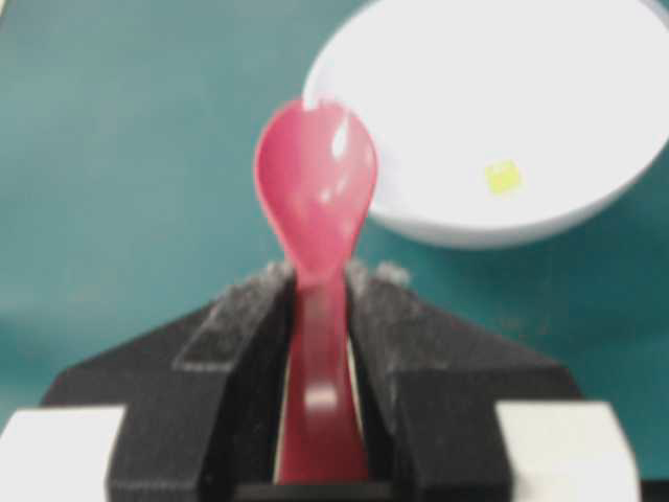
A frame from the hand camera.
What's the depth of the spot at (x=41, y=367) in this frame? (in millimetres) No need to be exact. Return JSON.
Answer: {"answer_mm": 333}
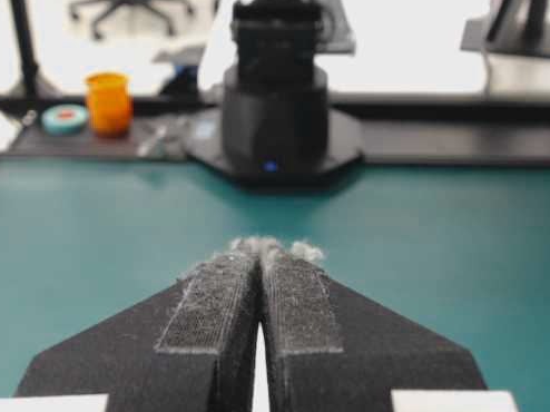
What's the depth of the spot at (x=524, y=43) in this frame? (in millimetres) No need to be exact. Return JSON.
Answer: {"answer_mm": 1292}
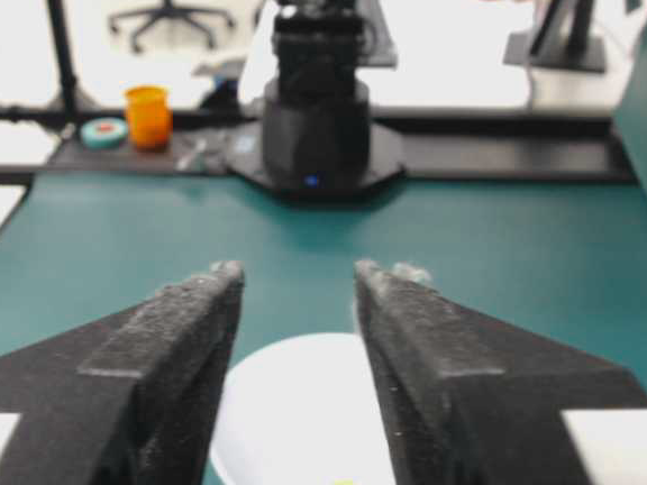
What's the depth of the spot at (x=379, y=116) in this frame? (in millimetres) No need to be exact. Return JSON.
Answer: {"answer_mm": 1000}
